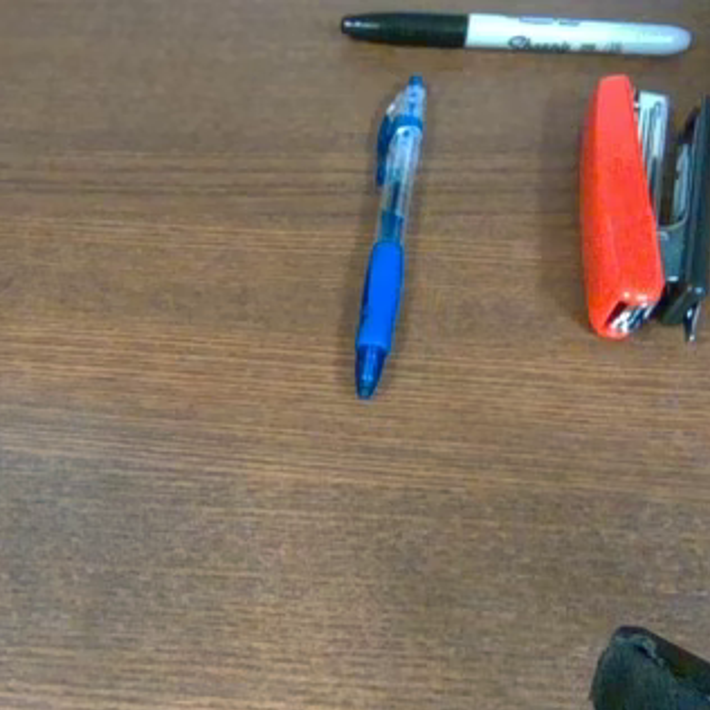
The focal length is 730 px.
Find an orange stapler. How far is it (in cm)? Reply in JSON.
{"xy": [643, 223], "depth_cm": 22.6}
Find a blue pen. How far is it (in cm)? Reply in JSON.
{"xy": [398, 135], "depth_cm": 26.7}
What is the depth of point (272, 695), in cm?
19.0
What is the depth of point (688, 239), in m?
0.228
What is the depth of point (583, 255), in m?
0.248
